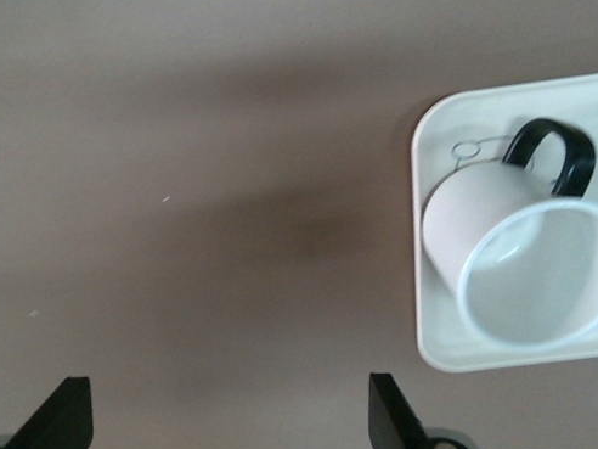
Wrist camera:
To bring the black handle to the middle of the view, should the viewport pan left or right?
right
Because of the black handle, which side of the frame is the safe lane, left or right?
left
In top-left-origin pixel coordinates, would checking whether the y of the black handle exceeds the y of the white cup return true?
no
